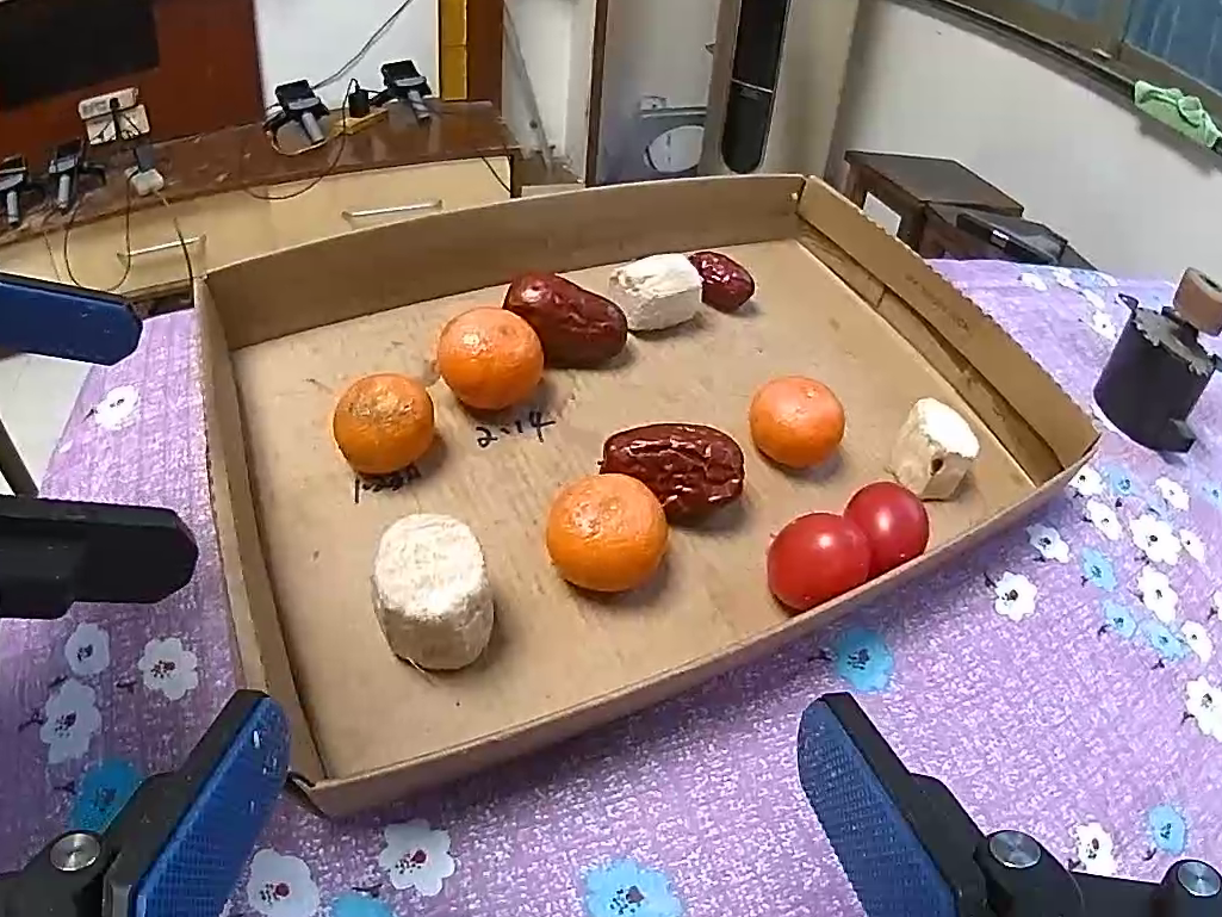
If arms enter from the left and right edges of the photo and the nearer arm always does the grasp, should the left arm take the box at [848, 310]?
No
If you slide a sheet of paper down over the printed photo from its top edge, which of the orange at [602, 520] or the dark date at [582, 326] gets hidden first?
The dark date
